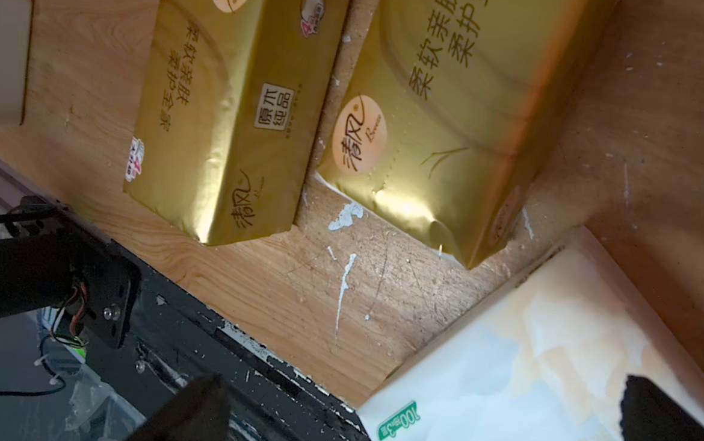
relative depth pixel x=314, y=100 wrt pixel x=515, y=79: 12.5cm.
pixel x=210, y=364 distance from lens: 36.0cm.
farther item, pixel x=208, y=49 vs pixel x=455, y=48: Pixel x=208, y=49.
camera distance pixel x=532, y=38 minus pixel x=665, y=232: -3.6cm.
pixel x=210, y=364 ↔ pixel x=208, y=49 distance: 23.3cm.
